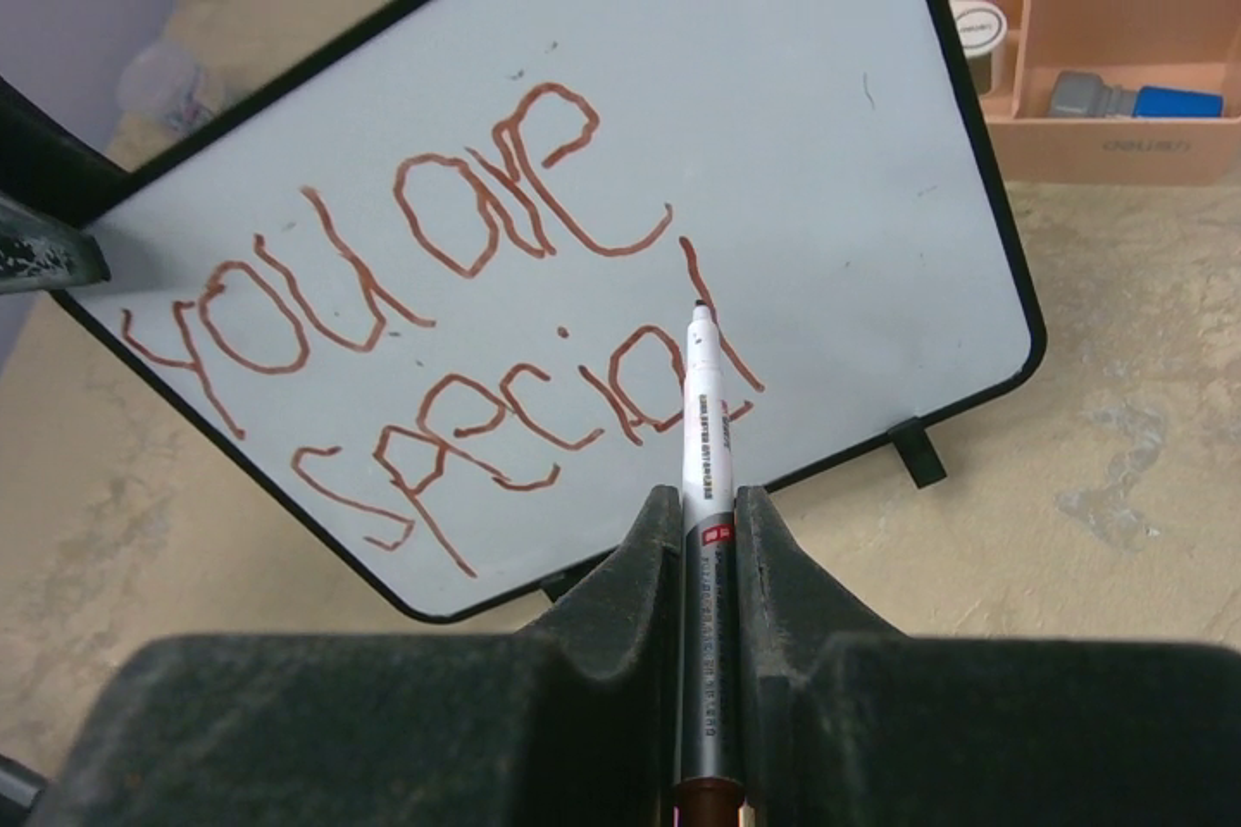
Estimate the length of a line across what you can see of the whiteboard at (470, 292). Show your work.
Physical span ≈ 29.6 cm
Opposite edges: (185, 410), (969, 87)
Span in the image = √((969 - 185)² + (410 - 87)²) = 848 px
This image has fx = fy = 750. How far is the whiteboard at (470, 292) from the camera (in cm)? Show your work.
Distance = focal length · physical span / span in the image = 750 · 29.6 / 848 = 26.2 cm
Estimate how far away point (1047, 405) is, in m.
0.31
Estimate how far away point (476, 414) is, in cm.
28.3
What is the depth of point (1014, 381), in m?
0.28
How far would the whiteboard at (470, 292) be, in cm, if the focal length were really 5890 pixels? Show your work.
Distance = focal length · physical span / span in the image = 5890 · 29.6 / 848 = 205.6 cm
